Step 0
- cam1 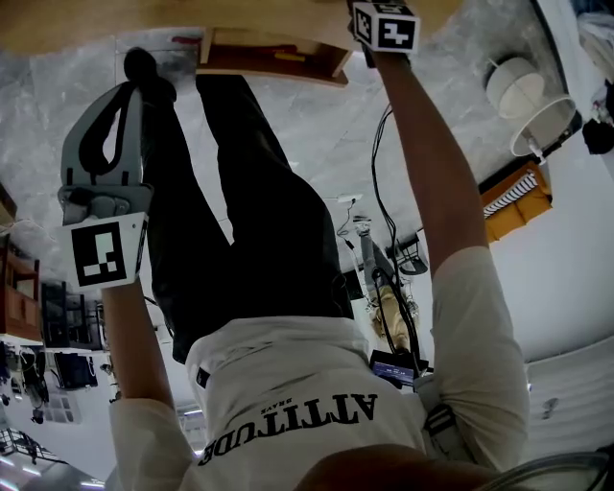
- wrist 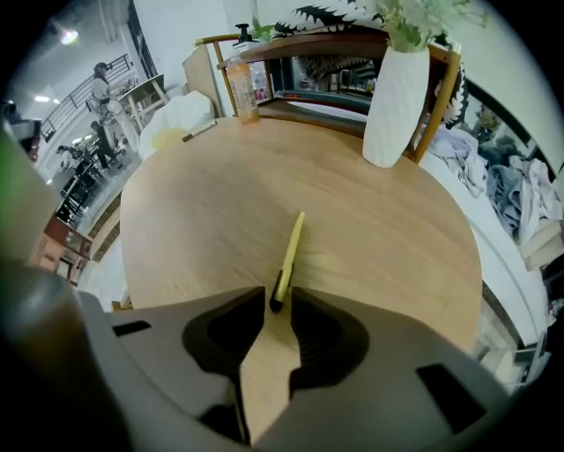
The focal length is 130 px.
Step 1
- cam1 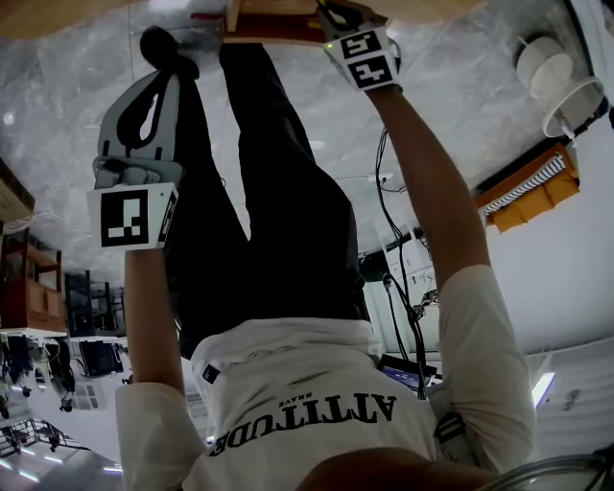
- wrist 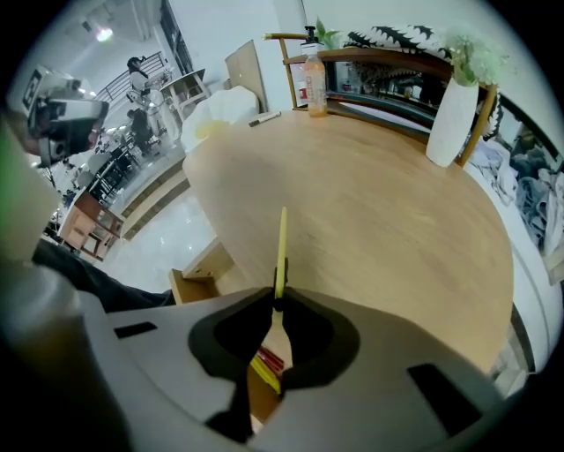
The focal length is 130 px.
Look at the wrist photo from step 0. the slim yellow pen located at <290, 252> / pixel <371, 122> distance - 23 centimeters
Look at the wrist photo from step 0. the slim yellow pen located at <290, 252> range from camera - 13 centimeters
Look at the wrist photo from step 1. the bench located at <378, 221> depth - 14 centimeters
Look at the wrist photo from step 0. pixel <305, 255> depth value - 13 centimeters
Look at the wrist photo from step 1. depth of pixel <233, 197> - 22 centimeters
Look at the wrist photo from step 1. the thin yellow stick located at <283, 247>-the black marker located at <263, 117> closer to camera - the thin yellow stick
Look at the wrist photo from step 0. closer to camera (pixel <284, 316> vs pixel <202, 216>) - pixel <284, 316>
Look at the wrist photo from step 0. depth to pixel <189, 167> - 26 centimeters
